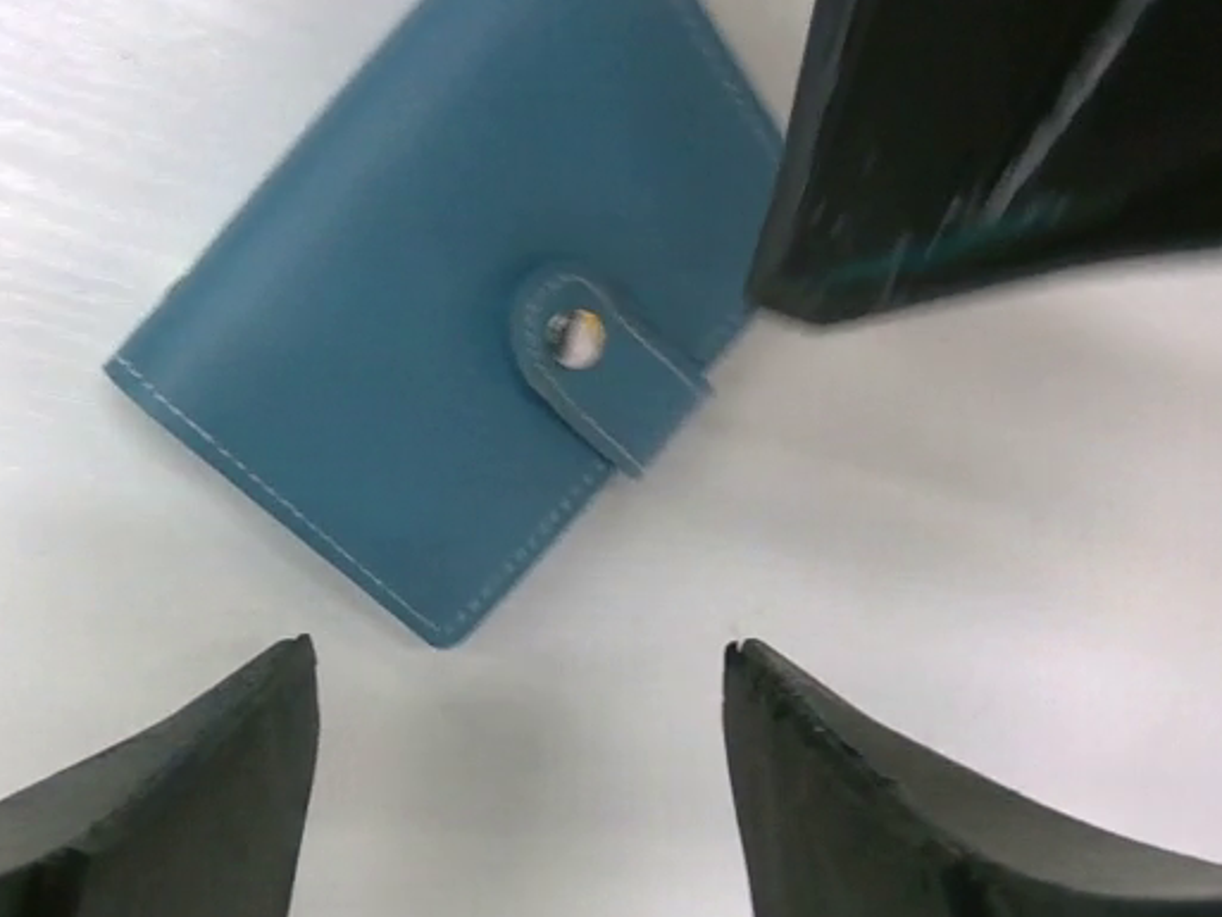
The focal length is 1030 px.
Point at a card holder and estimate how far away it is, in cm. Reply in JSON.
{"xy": [432, 346], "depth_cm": 15.7}
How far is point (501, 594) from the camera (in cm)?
17.8
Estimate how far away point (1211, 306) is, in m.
0.25
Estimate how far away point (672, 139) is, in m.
0.16
